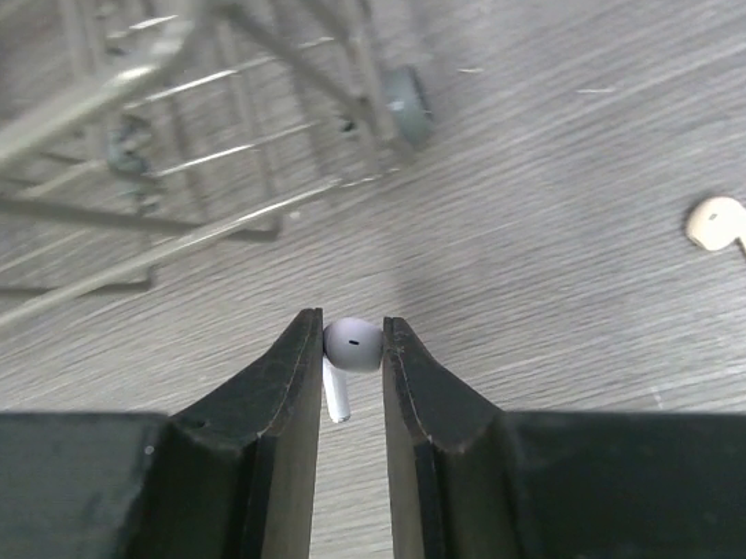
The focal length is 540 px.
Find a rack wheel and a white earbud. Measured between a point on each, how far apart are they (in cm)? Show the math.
Rack wheel: pixel (404, 89), depth ≈ 18.3 cm
White earbud: pixel (719, 223), depth ≈ 17.4 cm
Offset in the image plane ≈ 11.2 cm
Depth offset = 18.3 − 17.4 = 0.9 cm
Straight-line distance = √(offset in the image plane² + depth offset²) = √(11.2² + 0.9²) = 11.2 cm
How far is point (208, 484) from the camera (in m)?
0.044
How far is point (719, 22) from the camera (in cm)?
18.5
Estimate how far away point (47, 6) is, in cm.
28.2
